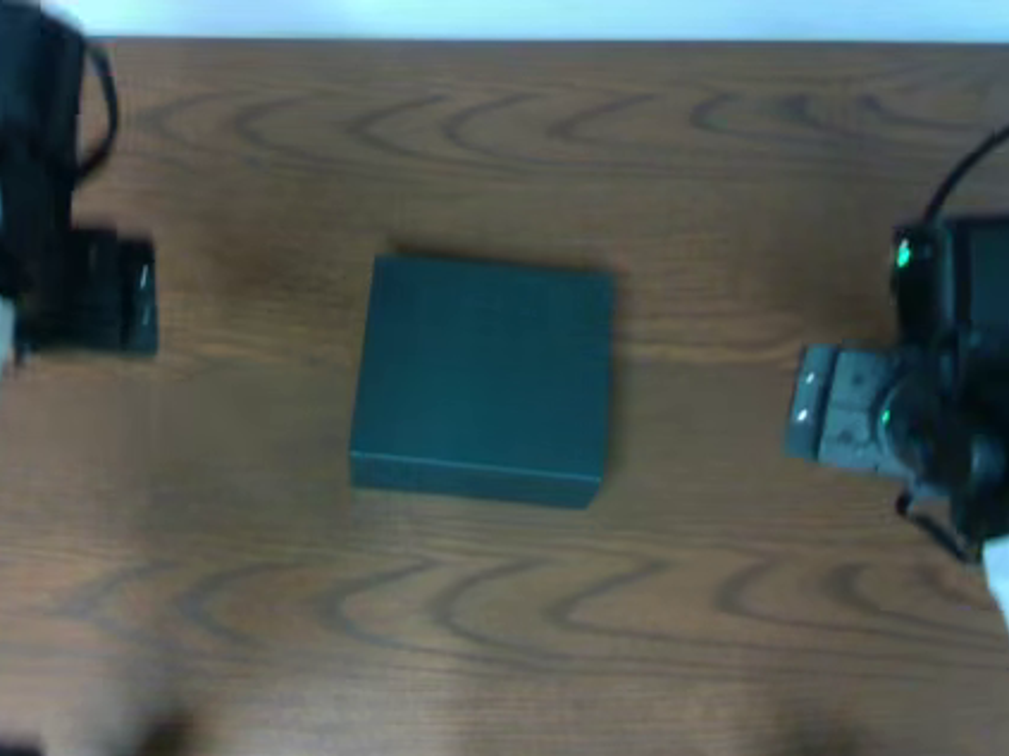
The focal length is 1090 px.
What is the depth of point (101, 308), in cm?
57.1
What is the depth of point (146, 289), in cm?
59.6
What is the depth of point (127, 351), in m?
0.592
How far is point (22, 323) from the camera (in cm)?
52.3
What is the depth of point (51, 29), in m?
0.473
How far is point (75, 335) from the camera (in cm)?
56.7
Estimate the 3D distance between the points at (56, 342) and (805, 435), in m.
0.421
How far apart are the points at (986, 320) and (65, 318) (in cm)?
44.0
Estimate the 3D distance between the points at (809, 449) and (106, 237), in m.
0.413
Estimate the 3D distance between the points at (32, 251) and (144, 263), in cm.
17.7
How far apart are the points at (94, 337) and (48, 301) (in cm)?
5.7
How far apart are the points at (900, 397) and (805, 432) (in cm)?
8.4
